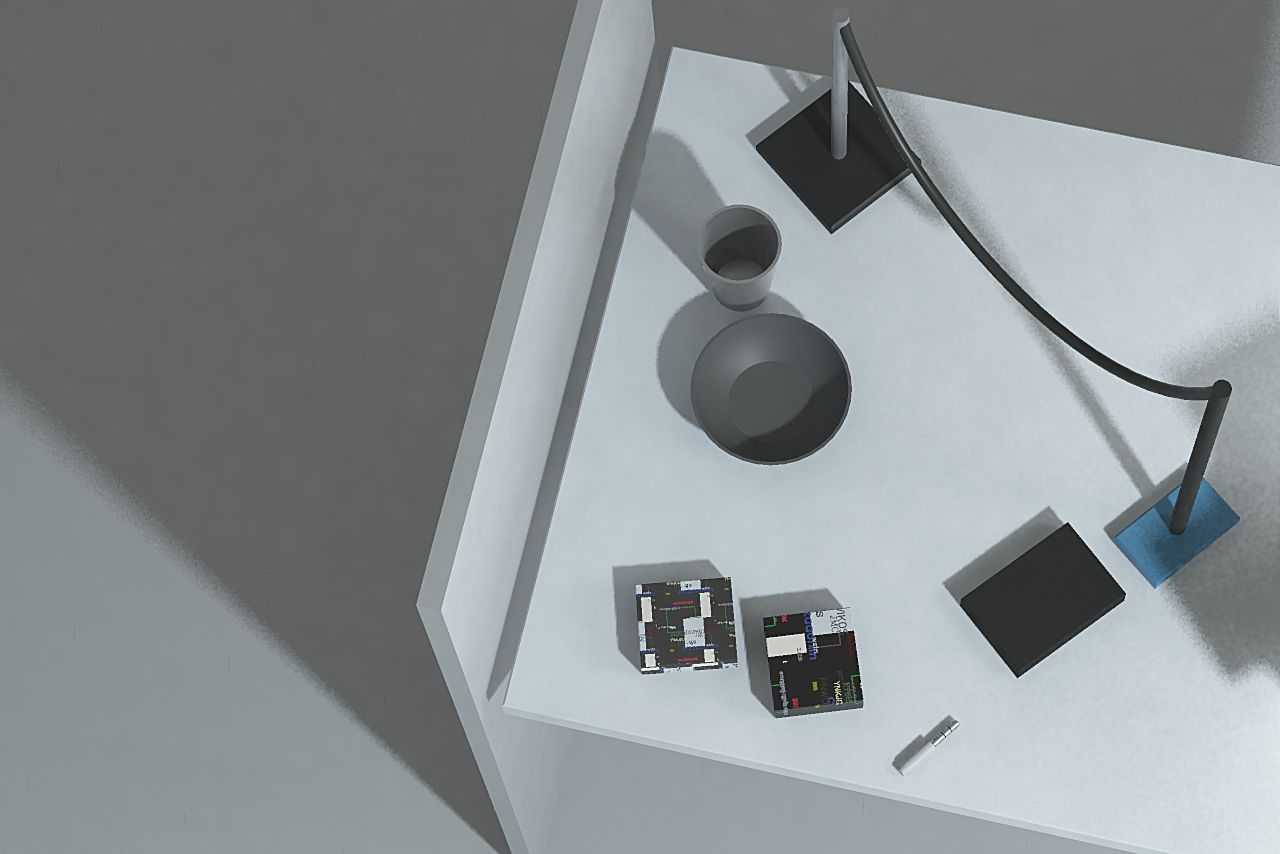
what depth is the cup near (739, 255) at
Use a full sentence. Relative to the camera, the cup near (739, 255) sits at a depth of 3.13 m.
Depth estimate for the spot at pixel (1015, 836), please. Use a full sentence. By my estimate, the spot at pixel (1015, 836) is 3.66 m from the camera.
More than 7 m between the camera and the box near (686, 626)? Write 1 for yes and 0 for no. 0
